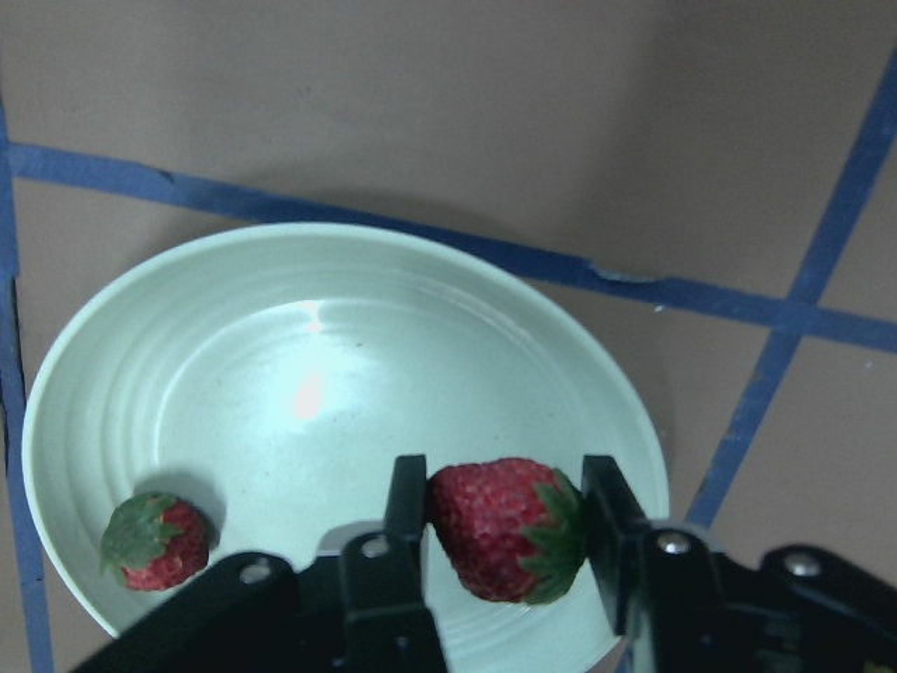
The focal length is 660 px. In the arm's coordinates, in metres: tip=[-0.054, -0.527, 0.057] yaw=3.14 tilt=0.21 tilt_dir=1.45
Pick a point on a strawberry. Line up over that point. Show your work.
Strawberry: pixel (506, 530)
Spot straight below the gripper: (507, 493)
Offset right in the image ≈ -0.001 m
Offset up in the image ≈ 0.010 m, ignoring height (the point only appears below the landing spot because of the viewpoint)
Image right, in the arm's axes = (cos(yaw), sin(yaw)) = (cos(3.14), sin(3.14)) = (-1.000, 0.002)
Image up, in the arm's axes = (-sin(yaw), cos(yaw)) = (-0.002, -1.000)
Move = offset right × image right + offset up × image up = -0.001 × (-1.000, 0.002) + 0.010 × (-0.002, -1.000) = (0.001, -0.010) m
Target = tip + move = (-0.054, -0.527) + (0.001, -0.010) = (-0.053, -0.537) m
Length of the move = √(0.001² + (-0.010)²) = 0.010 m
Lined up to begin with (within 0.02 m)? 0.010 < 0.02, so yes
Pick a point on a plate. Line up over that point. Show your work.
Plate: pixel (351, 408)
Spot straight below the gripper: (507, 493)
Offset right in the image ≈ -0.049 m
Offset up in the image ≈ -0.005 m, ignoring height (the point only appears above the landing spot because of the viewpoint)
Image right, in the arm's axes = (cos(yaw), sin(yaw)) = (cos(3.14), sin(3.14)) = (-1.000, 0.002)
Image up, in the arm's axes = (-sin(yaw), cos(yaw)) = (-0.002, -1.000)
Move = offset right × image right + offset up × image up = -0.049 × (-1.000, 0.002) + (-0.005) × (-0.002, -1.000) = (0.049, 0.005) m
Target = tip + move = (-0.054, -0.527) + (0.049, 0.005) = (-0.005, -0.522) m
Length of the move = √(0.049² + 0.005²) = 0.049 m
Lined up to begin with (within 0.02 m)? 0.049 ≥ 0.02, so no
